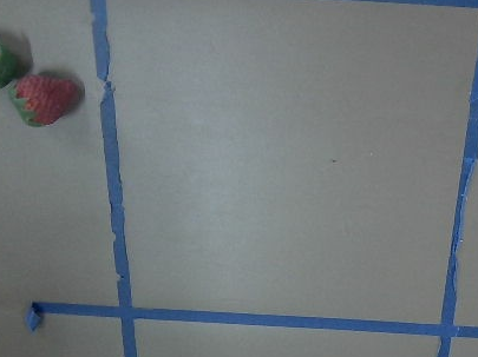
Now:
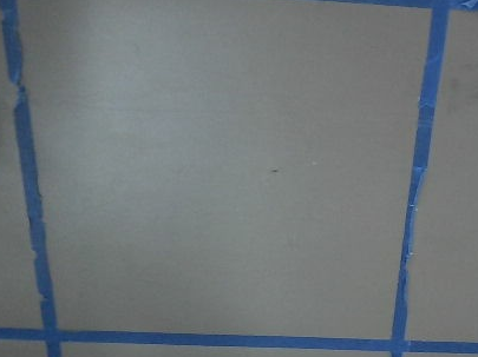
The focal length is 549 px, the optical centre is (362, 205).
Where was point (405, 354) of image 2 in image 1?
[453, 338]
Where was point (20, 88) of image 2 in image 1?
[107, 84]
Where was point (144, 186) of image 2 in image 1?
[214, 175]
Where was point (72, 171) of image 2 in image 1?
[150, 160]
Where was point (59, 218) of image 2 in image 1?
[137, 204]
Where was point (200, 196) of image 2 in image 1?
[264, 184]
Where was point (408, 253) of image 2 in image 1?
[458, 241]
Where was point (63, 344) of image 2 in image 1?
[136, 321]
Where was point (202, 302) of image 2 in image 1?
[263, 284]
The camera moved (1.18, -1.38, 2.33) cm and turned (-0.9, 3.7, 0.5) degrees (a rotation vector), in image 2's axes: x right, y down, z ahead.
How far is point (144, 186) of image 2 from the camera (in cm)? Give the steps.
In image 1: (214, 175)
Lens distortion: small
With the camera's turn undone = (214, 175) rotated by (0.9, -3.7, -0.5) degrees = (175, 167)
Disparity in x = 175 - 144 = 31 px
Pixels from centre = 175 - 362 = -187 px
Depth = (focal length · move right - pixels from centre · move ahead) / disparity = (549 · 1.18 - (-187) · 2.33) / 31 = (647.82 - (-435.71)) / 31 = 1083.53 / 31 = 35.0 cm
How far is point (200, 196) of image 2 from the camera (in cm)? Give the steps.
In image 1: (264, 184)
Lens distortion: small
With the camera's turn undone = (264, 184) rotated by (0.9, -3.7, -0.5) degrees = (227, 176)
Disparity in x = 227 - 200 = 27 px
Pixels from centre = 227 - 362 = -135 px
Depth = (focal length · move right - pixels from centre · move ahead) / disparity = (549 · 1.18 - (-135) · 2.33) / 27 = (647.82 - (-314.55)) / 27 = 962.37 / 27 = 35.6 cm
